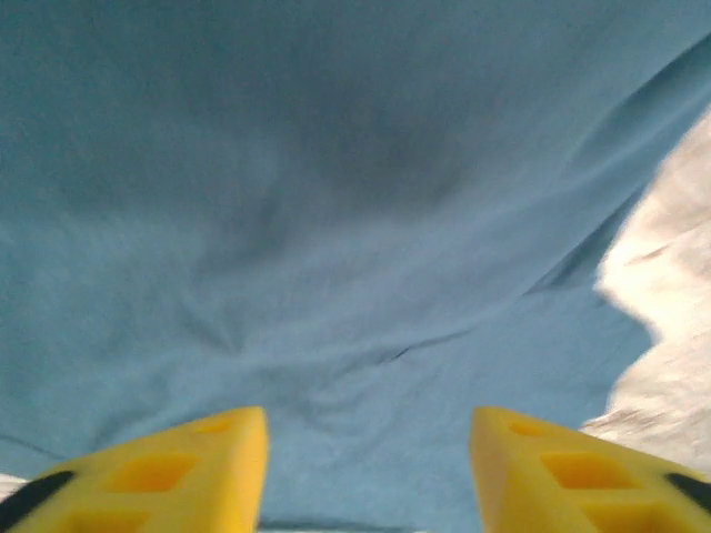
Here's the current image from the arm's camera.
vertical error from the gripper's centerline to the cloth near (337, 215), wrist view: up by 0.020 m
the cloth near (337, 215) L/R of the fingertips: left
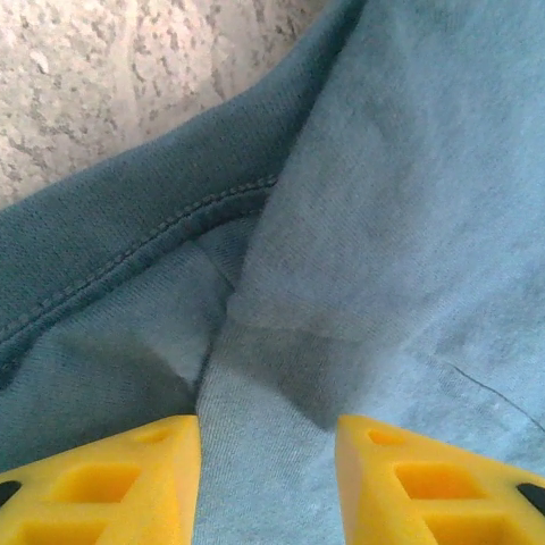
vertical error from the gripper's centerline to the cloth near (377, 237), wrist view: up by 0.040 m
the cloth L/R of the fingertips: right
